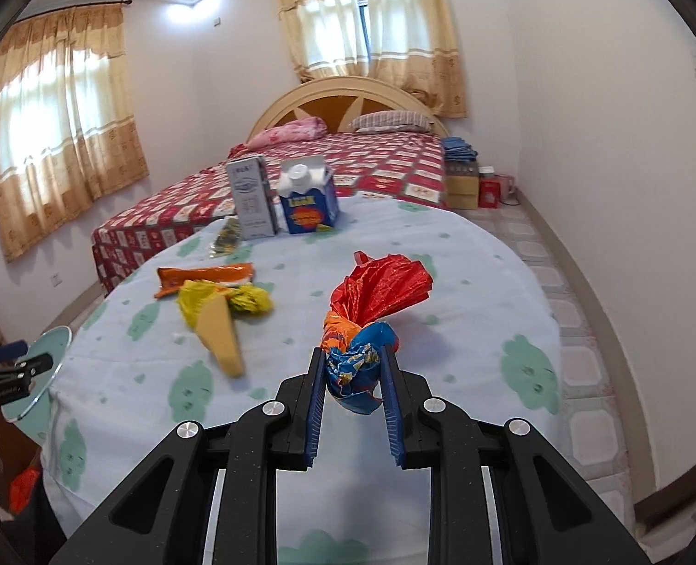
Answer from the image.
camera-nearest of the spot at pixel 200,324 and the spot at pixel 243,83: spot at pixel 200,324
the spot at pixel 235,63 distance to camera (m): 2.2
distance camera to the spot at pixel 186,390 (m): 0.2
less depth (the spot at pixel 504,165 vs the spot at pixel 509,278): spot at pixel 509,278
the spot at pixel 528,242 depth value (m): 1.5
